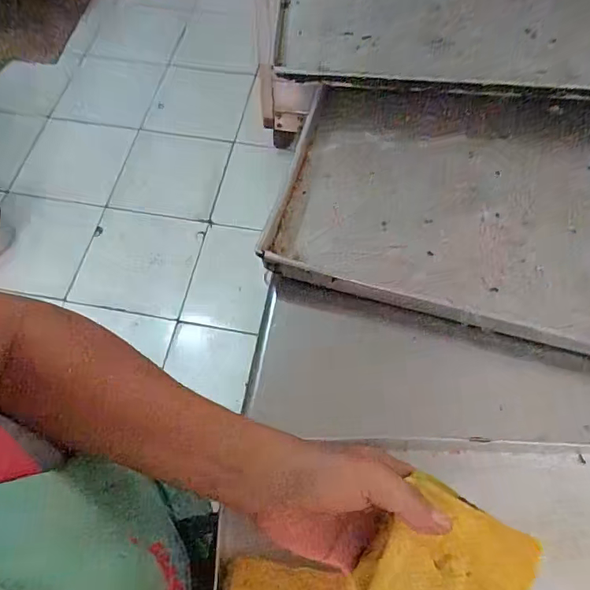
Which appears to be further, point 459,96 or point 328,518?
point 459,96

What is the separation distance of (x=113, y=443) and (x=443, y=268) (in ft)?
1.27

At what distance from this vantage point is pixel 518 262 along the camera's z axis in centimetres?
52.1

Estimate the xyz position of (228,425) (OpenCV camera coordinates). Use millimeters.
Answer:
(-47, 93, 310)

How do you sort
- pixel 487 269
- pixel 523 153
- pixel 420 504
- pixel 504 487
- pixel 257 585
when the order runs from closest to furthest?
pixel 420 504 → pixel 257 585 → pixel 504 487 → pixel 487 269 → pixel 523 153

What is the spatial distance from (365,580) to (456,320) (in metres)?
0.27

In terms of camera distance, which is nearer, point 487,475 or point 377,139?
point 487,475

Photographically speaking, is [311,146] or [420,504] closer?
[420,504]

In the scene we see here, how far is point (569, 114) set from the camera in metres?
0.60

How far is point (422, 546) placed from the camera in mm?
286

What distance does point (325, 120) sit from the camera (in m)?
0.61

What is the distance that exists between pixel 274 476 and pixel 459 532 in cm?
12.6

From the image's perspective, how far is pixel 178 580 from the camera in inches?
12.13

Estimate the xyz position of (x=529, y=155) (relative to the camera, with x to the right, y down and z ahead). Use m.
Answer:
(0.298, -0.175, 0.592)

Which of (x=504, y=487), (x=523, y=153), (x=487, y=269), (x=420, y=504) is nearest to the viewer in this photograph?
(x=420, y=504)

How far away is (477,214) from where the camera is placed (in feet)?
1.80

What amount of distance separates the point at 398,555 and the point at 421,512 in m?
0.04

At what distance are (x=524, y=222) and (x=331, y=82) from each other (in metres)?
0.30

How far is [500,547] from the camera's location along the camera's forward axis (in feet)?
0.92

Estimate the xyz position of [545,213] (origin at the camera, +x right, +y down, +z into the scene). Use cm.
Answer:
(30.3, -9.7, 56.0)

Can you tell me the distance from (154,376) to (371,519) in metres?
0.18

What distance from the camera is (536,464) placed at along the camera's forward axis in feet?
1.33

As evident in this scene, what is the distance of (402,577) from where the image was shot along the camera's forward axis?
0.28 metres
